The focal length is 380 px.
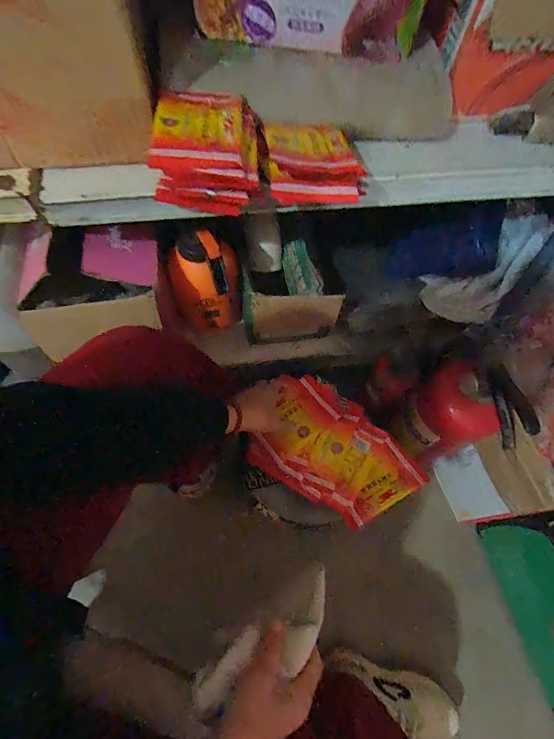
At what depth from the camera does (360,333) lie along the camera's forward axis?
79.5 centimetres

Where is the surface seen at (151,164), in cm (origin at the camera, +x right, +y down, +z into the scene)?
(-13.7, -22.4, 41.8)

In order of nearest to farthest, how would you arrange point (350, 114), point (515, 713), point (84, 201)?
1. point (84, 201)
2. point (350, 114)
3. point (515, 713)

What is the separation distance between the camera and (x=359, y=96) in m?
0.518

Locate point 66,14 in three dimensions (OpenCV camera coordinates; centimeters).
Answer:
(-29.3, -49.4, 53.9)

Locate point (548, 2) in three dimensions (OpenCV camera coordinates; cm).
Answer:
(34.0, -45.8, 48.4)

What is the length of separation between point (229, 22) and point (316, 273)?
36.3 centimetres

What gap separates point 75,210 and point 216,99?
22.6 centimetres

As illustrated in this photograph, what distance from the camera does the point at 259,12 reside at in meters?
0.483

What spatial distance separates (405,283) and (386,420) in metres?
0.275

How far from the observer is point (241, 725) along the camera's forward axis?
0.999ft

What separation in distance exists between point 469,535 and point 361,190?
0.719 metres

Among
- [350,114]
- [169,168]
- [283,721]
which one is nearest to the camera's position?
[283,721]

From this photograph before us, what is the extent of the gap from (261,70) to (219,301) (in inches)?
13.60

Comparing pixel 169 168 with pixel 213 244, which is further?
pixel 213 244

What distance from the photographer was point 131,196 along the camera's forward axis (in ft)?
1.551

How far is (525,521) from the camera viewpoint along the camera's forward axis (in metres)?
0.666

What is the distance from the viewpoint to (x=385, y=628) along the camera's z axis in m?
0.788

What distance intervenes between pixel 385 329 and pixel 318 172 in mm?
410

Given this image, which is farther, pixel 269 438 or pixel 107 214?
pixel 269 438

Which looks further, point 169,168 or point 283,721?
point 169,168

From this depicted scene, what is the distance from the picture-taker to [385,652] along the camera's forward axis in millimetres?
767

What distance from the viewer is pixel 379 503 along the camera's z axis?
1.983 feet
